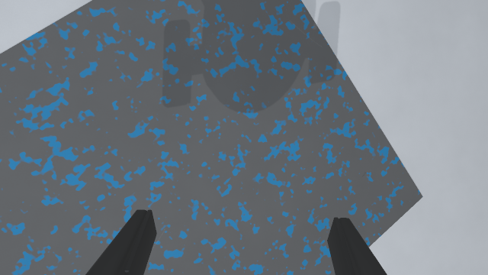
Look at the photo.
Horizontally, the spot at pixel <300, 69> is offset from the gripper to the right.
In the gripper's forward direction, the gap from the tips to the spot at pixel <300, 69> measures 142 mm.
Projected onto the approach axis, the distance from the fingertips to the spot at pixel <72, 140> comes to 72 mm.
The remaining forward travel before the fingers are even with the spot at pixel <451, 237> is 93 mm.
Lining my fingers up with the spot at pixel <451, 237> takes a sideways move of 203 mm right.
Relative to the end effector, the spot at pixel <72, 140> falls on the left.
